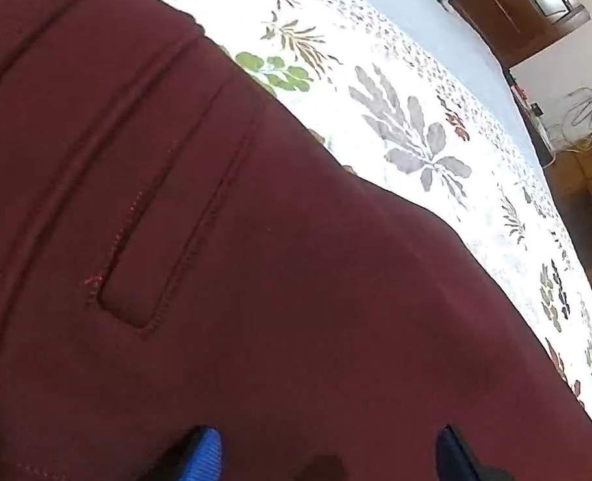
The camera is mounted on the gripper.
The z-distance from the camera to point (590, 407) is 41 cm.
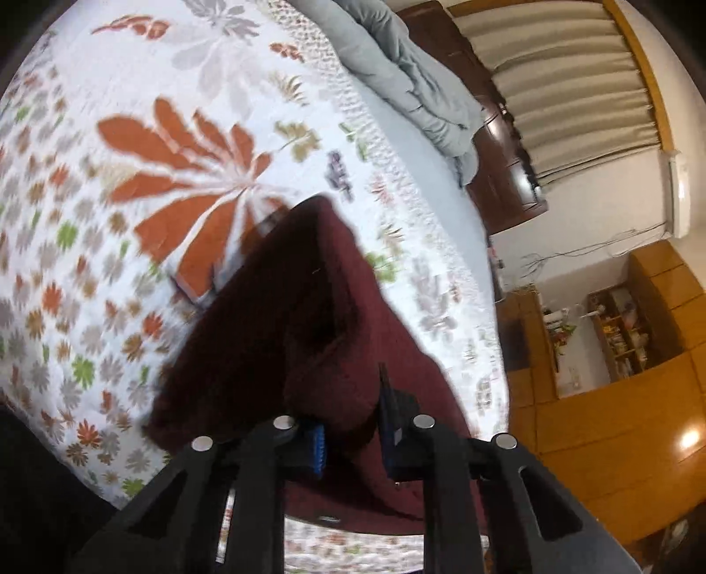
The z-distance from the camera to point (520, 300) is 224 cm.
